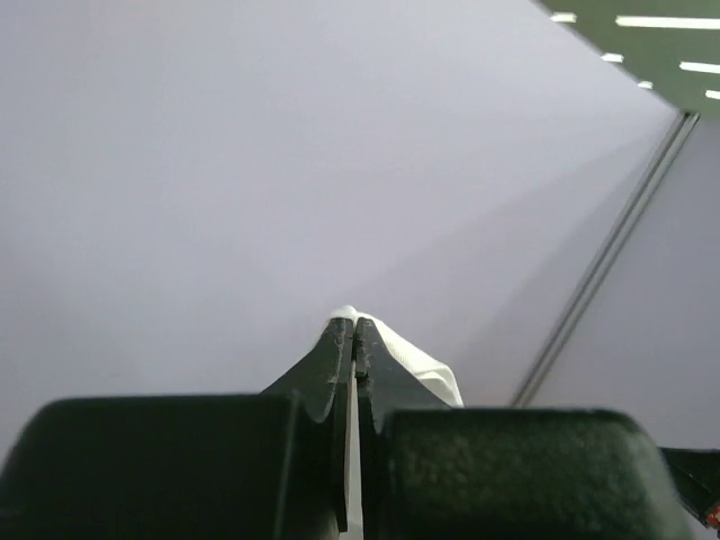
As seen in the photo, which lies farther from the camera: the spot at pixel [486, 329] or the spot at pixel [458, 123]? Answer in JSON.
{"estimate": "spot at pixel [486, 329]"}
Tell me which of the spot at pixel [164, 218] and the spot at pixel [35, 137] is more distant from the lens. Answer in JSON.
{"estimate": "spot at pixel [164, 218]"}
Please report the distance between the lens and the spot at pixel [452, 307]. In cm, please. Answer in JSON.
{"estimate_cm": 75.5}
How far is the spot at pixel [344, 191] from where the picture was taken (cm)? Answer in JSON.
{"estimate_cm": 54.7}
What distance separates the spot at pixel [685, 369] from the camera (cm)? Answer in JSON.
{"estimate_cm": 78.1}
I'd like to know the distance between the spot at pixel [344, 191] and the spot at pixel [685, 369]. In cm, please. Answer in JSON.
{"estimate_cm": 70.4}
